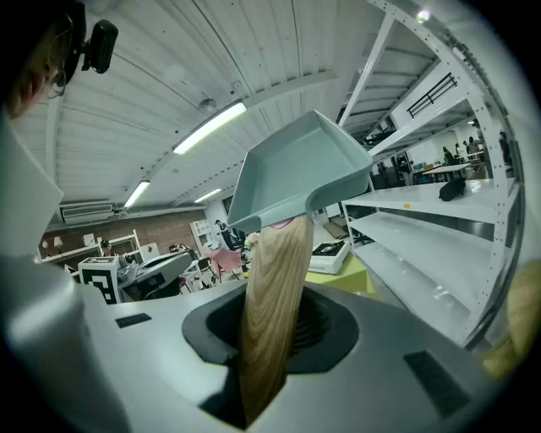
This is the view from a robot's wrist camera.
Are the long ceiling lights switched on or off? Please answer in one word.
On
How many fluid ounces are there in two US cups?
Two US cups equal 16 US fluid ounces.
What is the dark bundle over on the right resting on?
A white shelf
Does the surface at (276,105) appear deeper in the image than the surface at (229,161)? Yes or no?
No.
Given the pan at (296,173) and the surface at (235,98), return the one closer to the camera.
Out of the pan at (296,173) and the surface at (235,98), closest to the camera is the pan at (296,173).
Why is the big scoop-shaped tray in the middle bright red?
It isn't red; the tray is a pale grey-green.
